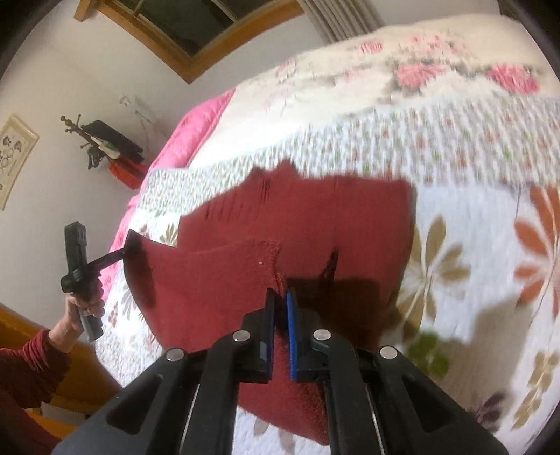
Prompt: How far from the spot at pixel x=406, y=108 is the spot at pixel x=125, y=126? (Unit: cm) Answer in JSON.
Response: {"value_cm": 275.6}

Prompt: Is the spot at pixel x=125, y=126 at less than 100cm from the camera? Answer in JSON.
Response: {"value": false}

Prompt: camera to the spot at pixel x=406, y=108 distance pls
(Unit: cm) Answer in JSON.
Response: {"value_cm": 24.9}

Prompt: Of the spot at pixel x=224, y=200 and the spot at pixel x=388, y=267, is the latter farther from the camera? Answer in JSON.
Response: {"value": false}

